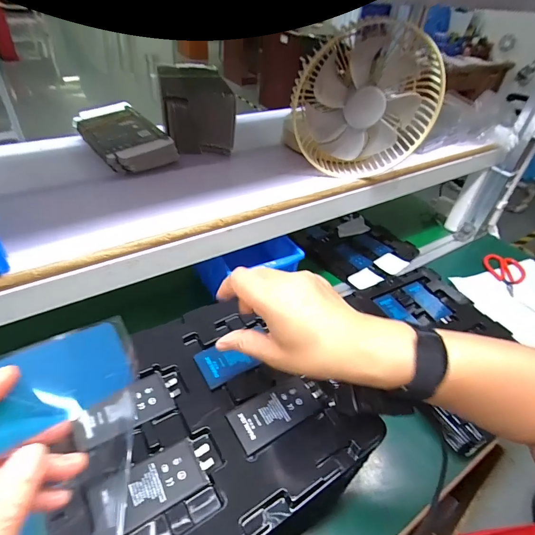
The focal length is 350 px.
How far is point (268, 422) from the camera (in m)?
0.338
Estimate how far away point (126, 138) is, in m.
0.497
